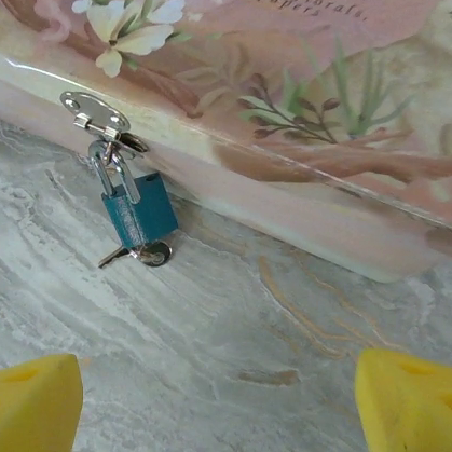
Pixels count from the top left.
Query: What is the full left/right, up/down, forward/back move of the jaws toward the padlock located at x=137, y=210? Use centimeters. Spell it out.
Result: three centimetres to the left, zero centimetres up, eight centimetres forward
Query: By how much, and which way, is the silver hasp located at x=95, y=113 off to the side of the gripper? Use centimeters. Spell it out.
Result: four centimetres to the left
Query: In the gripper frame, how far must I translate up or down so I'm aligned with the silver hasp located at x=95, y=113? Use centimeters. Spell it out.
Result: five centimetres up
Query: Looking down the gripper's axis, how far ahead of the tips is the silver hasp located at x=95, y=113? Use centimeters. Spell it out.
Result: six centimetres
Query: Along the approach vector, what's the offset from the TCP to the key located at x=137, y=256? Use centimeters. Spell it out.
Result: nine centimetres
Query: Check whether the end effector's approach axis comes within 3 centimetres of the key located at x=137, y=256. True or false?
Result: false
